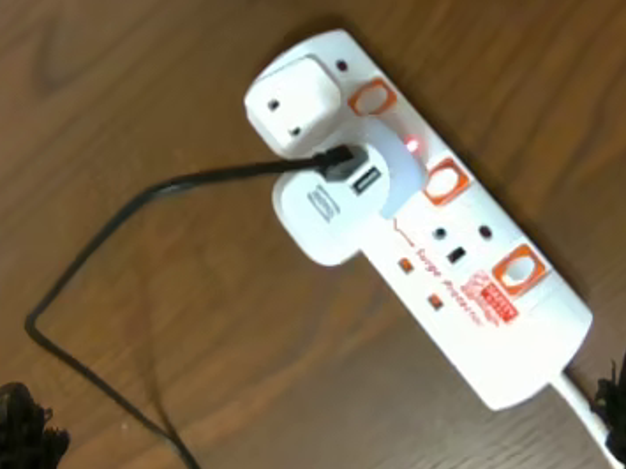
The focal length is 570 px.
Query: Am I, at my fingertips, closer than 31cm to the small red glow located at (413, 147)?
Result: Yes
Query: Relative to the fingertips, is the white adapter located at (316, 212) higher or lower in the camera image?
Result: In the camera image, the white adapter located at (316, 212) appears higher than the fingertips.
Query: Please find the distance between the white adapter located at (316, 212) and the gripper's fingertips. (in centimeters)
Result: The gap from the gripper tips to the white adapter located at (316, 212) is around 17.3cm.
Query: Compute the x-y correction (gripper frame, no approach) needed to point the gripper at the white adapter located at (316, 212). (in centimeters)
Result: To center the white adapter located at (316, 212) on the tool axis, the gripper moves 0.3cm right and 4.2cm down.
